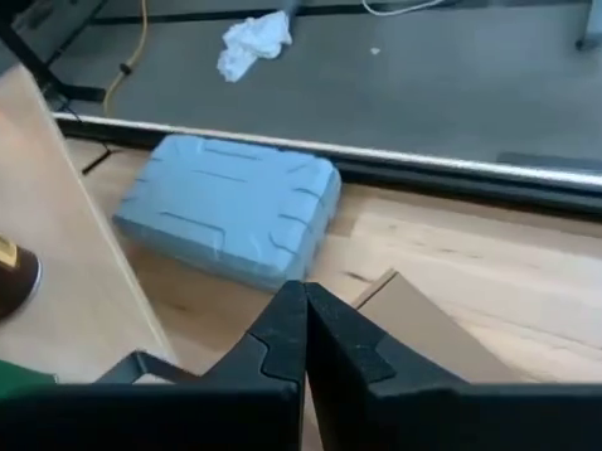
**Question:** What's the distance from the claw tips to the tan cardboard box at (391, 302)? I need it in cm.
**Answer:** approx. 17.0 cm

